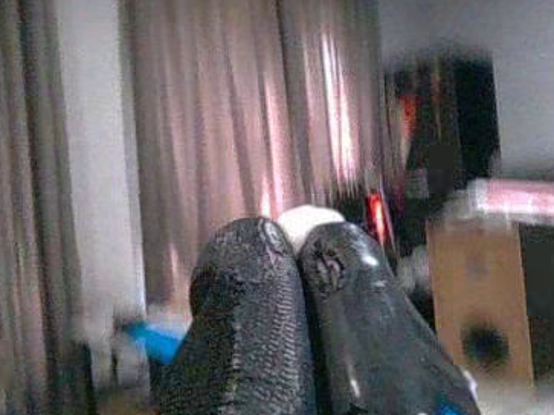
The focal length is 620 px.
Operator: Tell me the distance from the viewpoint to the point at (243, 344). [centimeters] Leave out the unit.
Robot: 6.6
Operator: What's the z-distance of the point at (330, 347) from the camera (centimeters)? Leave out the unit.
Robot: 7.0
Operator: What is the distance between the camera and the point at (302, 289) (centimeters)? Leave out the unit.
Robot: 8.2
Operator: Length of the straight line joining the point at (331, 310) and the point at (243, 344) (centimeters)? Leave out the unit.
Robot: 1.4
Operator: What depth does the camera see the point at (232, 345) at (centimeters)? Leave out the unit.
Robot: 6.6
Operator: How far away from the viewer does the point at (333, 261) sit (centimeters)? Leave out the unit.
Robot: 8.3
